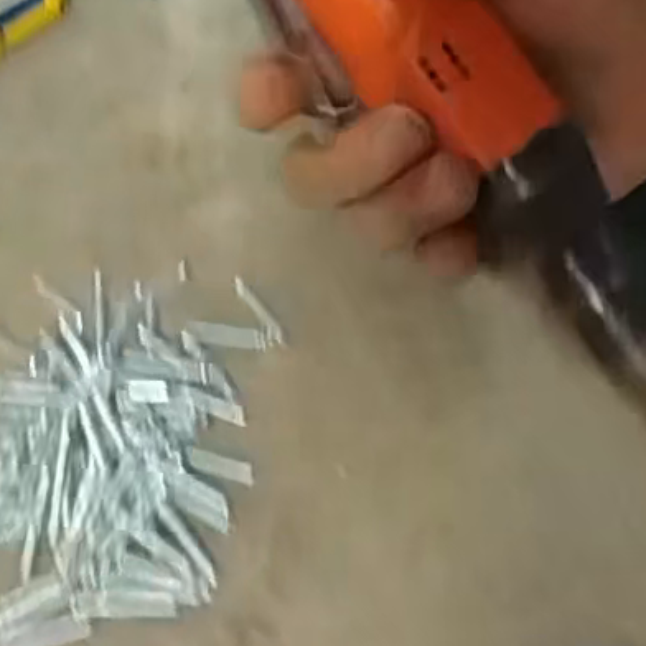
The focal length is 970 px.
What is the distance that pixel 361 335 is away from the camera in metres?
0.314

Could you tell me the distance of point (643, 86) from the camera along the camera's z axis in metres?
0.251

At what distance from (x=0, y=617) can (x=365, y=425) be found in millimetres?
107

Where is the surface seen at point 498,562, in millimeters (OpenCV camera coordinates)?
(49, 63, 276)

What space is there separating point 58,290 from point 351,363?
10.1 cm

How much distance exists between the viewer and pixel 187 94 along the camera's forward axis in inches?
15.37

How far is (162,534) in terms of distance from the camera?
0.283 metres

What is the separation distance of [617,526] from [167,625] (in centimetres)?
12.3

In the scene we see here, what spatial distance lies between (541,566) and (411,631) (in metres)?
0.039

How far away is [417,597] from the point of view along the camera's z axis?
0.896 ft

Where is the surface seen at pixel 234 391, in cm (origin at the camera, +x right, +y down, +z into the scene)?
(-2.6, 1.9, 30.5)

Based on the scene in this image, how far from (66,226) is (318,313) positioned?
4.17 inches

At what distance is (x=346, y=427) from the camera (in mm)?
298

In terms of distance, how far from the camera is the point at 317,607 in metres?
0.274

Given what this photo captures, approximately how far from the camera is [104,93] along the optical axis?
39.3cm

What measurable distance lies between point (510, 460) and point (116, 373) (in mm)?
121

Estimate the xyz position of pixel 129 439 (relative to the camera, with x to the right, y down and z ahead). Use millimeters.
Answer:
(-54, 31, 294)

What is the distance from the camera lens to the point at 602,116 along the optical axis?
0.830 feet
